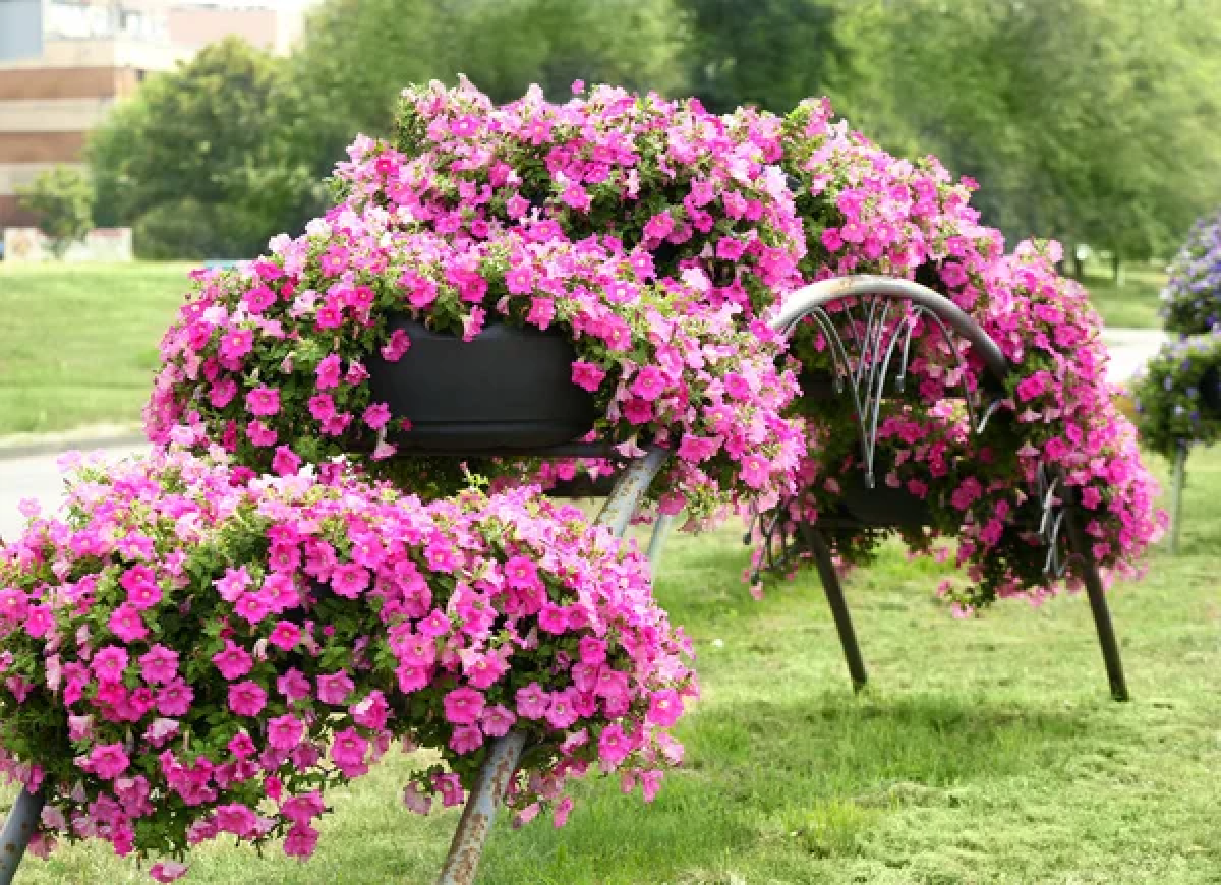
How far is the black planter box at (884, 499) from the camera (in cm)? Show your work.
Edges: (840, 497), (929, 520)
True size ~ 30.2 cm
Size in pixels = sqrt((929 - 840)**2 + (520 - 497)**2) = 92 px
Focal length ~ 2190 px
Depth = focal length * true size / size in pixels = 2190 * 30.2 / 92 = 718.9 cm
